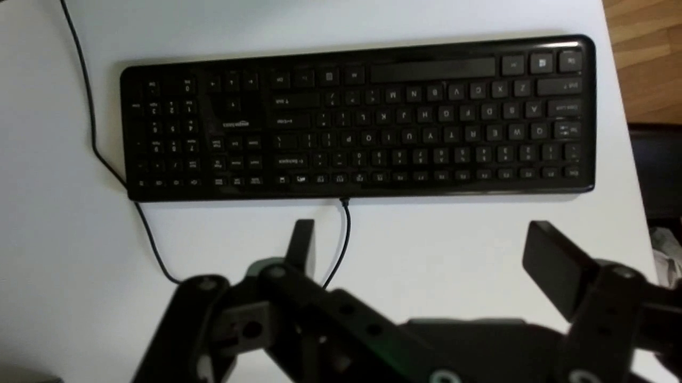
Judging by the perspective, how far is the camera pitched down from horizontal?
79 deg
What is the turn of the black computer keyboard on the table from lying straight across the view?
2 deg
